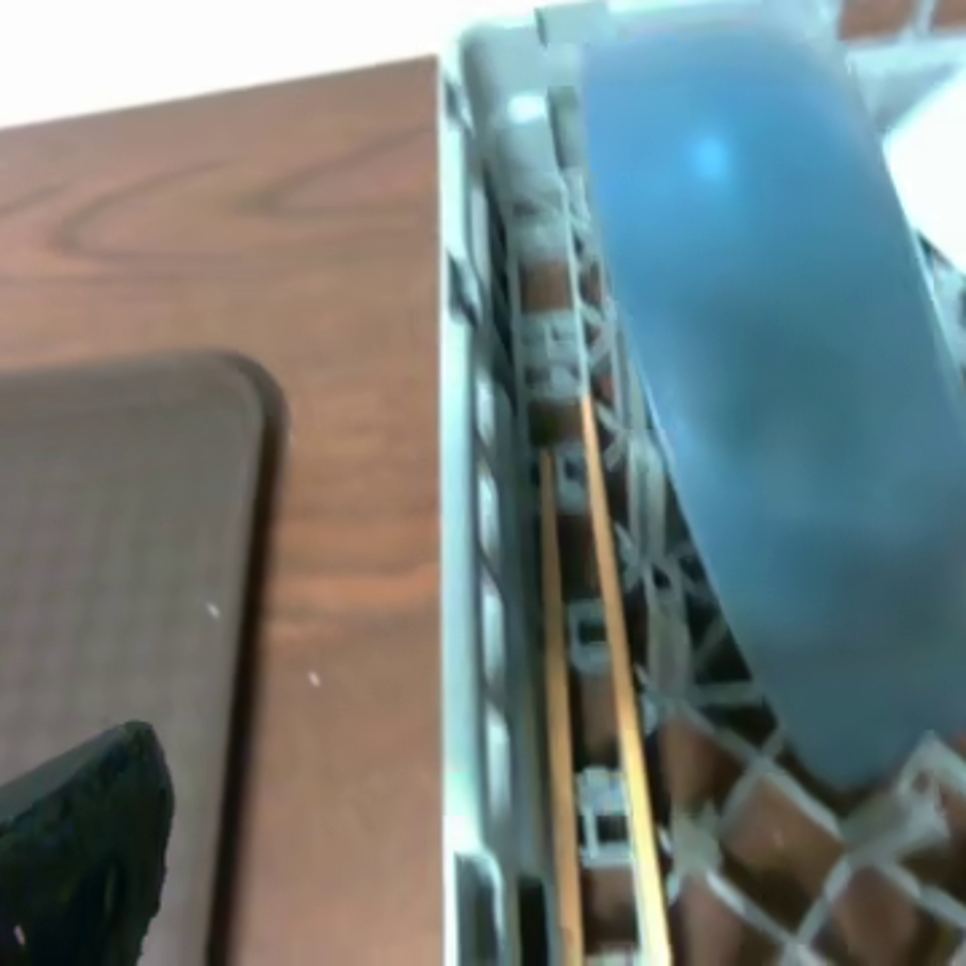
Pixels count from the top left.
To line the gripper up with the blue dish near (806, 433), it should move 37 mm right and 17 mm up.
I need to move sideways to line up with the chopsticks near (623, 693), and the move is 13 mm right.
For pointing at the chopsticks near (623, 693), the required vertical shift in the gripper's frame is down.
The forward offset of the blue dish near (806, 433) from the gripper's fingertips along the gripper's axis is 64 mm.
